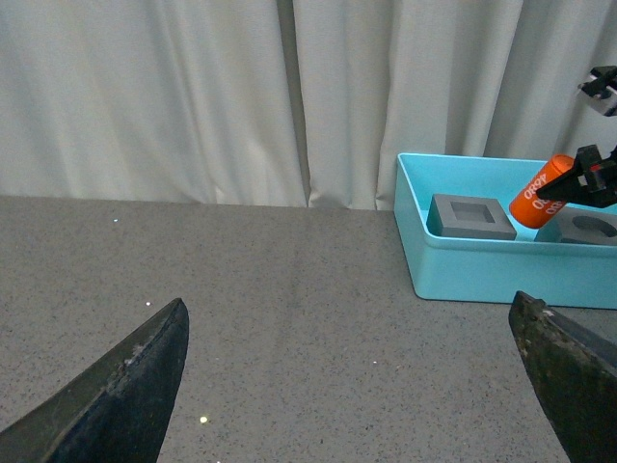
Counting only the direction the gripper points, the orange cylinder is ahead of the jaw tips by 320mm.
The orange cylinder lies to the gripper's right.
